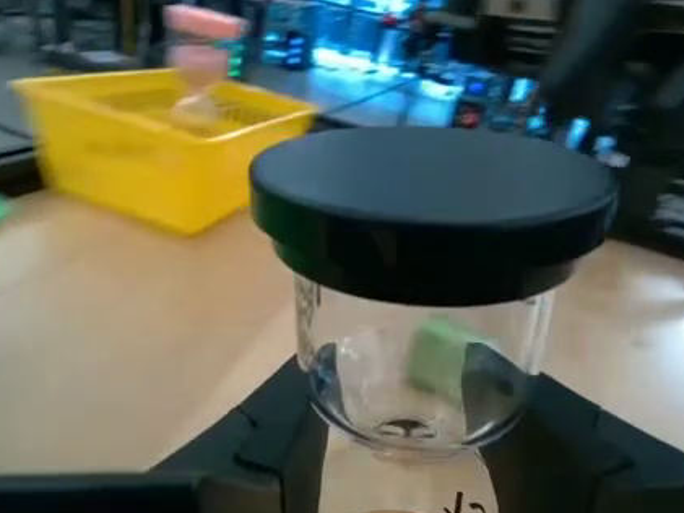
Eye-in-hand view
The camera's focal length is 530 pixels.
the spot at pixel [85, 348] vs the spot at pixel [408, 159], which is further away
The spot at pixel [85, 348]
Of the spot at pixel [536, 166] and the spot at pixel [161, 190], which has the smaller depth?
The spot at pixel [536, 166]
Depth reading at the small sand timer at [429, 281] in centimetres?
Approx. 5.6 cm
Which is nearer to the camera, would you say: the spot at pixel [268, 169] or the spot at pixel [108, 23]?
The spot at pixel [268, 169]
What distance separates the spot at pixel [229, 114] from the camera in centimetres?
Approx. 37.9 cm
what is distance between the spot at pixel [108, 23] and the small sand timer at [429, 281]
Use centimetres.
Approx. 426.8 cm
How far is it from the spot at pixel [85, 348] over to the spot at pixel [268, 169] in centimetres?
Approx. 15.1 cm
